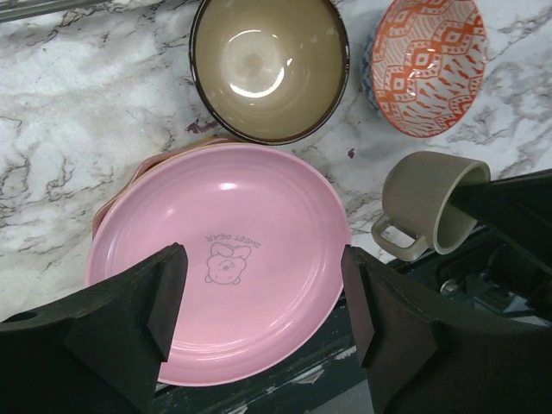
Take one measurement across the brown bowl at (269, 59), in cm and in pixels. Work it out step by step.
Real size ≈ 11.0 cm
Edge pixels: (192, 72), (348, 72)
Size in the image = 348 - 192 = 156 px
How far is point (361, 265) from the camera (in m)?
0.123
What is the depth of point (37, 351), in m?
0.058
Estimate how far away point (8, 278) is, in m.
0.259
